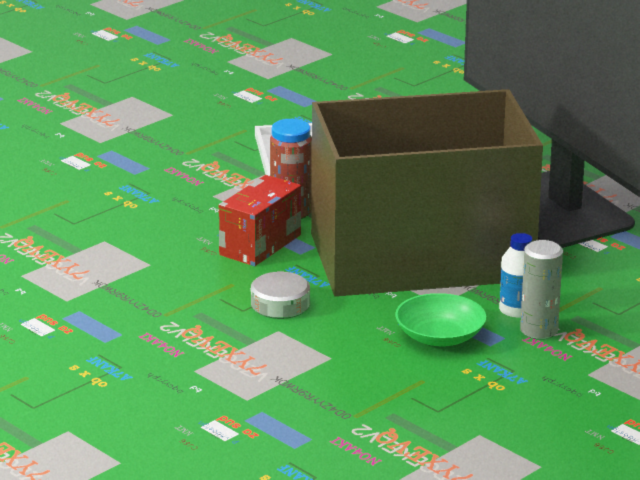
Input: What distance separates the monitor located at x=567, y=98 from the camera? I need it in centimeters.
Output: 351 centimetres.
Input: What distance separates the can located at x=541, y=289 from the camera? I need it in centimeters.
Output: 322 centimetres.
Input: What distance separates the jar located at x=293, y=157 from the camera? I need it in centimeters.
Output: 353 centimetres.
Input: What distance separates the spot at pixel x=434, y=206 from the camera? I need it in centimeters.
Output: 333 centimetres.
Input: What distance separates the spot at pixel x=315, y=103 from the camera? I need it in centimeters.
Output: 344 centimetres.
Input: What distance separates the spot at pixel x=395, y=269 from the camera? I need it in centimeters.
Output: 336 centimetres.
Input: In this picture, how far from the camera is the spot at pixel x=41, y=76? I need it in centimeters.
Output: Its depth is about 407 centimetres.
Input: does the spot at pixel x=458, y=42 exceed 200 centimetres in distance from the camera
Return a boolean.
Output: True
